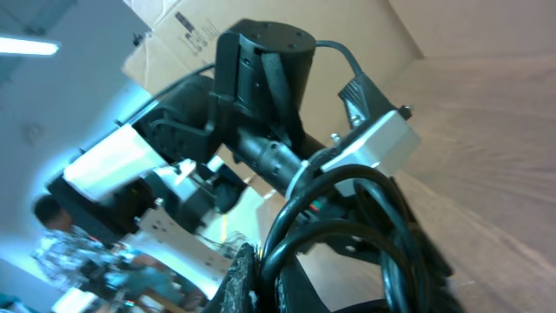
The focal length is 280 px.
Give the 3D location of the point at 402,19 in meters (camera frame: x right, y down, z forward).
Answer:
(0.404, -0.430, 0.890)

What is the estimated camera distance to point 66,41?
335.6cm

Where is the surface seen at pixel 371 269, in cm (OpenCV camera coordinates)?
(17.4, 20.9, 51.1)

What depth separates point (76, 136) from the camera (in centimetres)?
367.4

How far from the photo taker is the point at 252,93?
0.688 feet

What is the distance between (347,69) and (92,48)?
3608mm

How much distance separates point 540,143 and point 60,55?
14.416 ft

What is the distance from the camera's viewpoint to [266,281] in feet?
0.241

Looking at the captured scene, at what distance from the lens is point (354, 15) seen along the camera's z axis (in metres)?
0.951

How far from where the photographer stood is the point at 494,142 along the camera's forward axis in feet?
1.704

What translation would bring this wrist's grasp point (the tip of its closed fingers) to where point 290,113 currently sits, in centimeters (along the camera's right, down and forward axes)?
(1.1, -6.6, 11.9)

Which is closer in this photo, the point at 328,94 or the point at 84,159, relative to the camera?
the point at 84,159

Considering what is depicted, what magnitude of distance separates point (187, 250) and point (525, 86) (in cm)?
71.8

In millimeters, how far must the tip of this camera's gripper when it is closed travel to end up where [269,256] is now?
18

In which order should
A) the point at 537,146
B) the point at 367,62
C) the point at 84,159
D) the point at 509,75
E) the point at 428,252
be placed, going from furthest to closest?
the point at 367,62 → the point at 509,75 → the point at 537,146 → the point at 84,159 → the point at 428,252

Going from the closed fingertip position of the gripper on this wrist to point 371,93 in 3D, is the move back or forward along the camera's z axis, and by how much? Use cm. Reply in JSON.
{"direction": "forward", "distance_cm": 6.5}

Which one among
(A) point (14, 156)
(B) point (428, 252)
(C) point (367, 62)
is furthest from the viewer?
(A) point (14, 156)

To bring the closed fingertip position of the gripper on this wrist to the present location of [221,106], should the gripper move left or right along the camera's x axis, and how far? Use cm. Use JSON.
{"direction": "left", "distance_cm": 4.5}

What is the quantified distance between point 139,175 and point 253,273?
0.987ft

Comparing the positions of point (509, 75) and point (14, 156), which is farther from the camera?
point (14, 156)

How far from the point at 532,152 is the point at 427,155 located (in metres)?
0.183

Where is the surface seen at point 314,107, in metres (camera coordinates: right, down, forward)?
(0.142, -0.172, 1.020)

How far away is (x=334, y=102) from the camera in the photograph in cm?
102.3

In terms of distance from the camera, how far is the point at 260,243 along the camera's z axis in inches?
34.02

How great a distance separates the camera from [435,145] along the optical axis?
0.624 metres

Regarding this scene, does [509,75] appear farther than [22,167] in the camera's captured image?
No

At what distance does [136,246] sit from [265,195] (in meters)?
0.666
